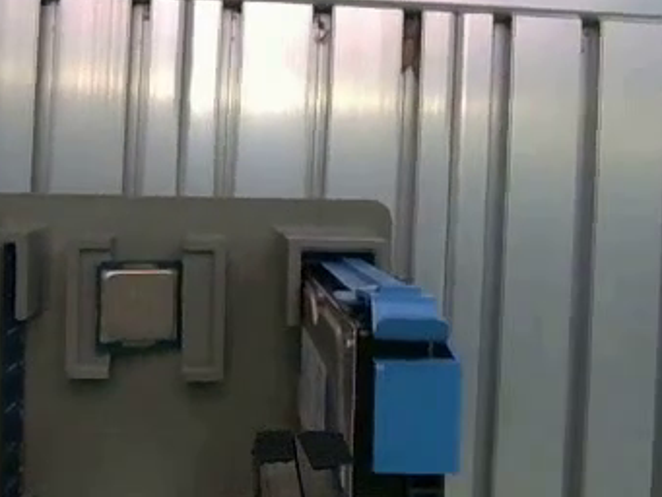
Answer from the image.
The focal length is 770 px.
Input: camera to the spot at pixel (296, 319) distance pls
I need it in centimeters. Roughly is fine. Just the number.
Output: 31
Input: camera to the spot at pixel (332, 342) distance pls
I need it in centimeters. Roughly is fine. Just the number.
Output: 22
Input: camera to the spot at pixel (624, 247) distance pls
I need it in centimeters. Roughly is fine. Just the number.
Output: 36
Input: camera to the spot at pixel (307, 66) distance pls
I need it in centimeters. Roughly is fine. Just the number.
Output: 34
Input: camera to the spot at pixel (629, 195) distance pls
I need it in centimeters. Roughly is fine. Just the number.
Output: 36
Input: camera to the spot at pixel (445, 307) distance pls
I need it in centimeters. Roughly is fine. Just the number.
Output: 35
